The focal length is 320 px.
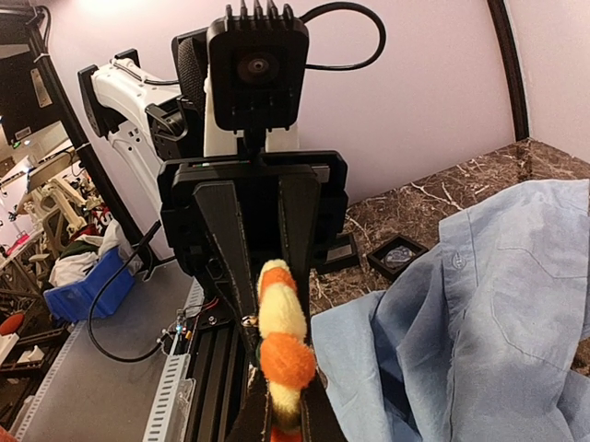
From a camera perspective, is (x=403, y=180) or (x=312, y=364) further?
(x=403, y=180)

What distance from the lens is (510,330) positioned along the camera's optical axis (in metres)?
0.158

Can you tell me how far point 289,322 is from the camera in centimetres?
8.1

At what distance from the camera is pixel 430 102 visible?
612 mm

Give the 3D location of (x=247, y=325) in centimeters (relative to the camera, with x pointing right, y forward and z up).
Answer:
(-1.4, 11.1, -3.8)

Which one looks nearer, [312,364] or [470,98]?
[312,364]

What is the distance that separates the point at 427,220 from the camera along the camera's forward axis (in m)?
0.509

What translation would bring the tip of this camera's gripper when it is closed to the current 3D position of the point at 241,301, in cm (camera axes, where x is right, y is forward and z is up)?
(-1.7, 2.1, 2.2)

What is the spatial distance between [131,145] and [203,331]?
1.030 feet

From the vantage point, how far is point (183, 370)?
1.369ft

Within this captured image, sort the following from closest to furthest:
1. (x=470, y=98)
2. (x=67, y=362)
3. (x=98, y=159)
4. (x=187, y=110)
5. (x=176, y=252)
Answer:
(x=176, y=252)
(x=187, y=110)
(x=67, y=362)
(x=470, y=98)
(x=98, y=159)

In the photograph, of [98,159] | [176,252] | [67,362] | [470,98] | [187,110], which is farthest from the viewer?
[98,159]

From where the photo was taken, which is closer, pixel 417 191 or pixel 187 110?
pixel 187 110

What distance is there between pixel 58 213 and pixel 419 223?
8.953ft

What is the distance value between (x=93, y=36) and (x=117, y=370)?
27.22 inches

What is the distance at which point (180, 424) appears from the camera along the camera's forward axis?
1.084ft

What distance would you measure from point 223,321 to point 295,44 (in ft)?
1.465

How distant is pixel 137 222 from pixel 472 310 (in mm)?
752

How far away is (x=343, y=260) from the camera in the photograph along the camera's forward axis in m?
0.489

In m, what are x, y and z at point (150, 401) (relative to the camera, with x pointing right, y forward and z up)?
(-0.198, 0.378, -0.262)

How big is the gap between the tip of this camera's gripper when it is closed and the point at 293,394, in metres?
0.022

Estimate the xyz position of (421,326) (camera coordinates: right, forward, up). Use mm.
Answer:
(108, 228, -84)

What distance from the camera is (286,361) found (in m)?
0.074

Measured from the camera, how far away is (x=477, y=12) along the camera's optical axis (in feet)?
1.697

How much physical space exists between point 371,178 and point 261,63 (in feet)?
2.008

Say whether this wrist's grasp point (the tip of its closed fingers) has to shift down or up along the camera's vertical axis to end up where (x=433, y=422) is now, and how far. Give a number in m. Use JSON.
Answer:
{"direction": "down", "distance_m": 0.102}

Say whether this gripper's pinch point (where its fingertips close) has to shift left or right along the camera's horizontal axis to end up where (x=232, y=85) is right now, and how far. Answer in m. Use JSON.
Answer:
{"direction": "left", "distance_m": 0.021}
